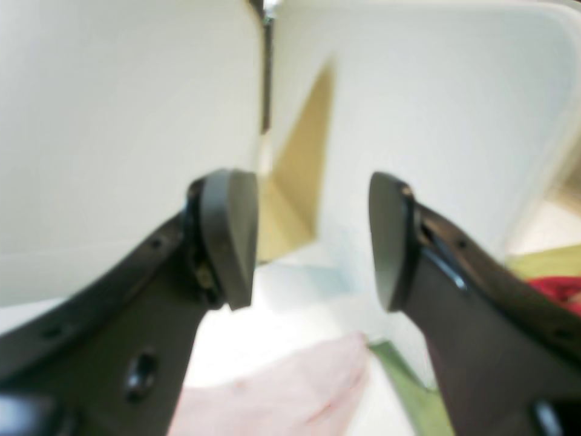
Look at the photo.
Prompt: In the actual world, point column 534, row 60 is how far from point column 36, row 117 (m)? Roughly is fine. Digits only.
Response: 0.54

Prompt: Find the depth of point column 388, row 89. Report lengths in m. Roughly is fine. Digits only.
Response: 0.42

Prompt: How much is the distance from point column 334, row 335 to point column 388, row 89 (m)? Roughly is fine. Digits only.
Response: 0.38

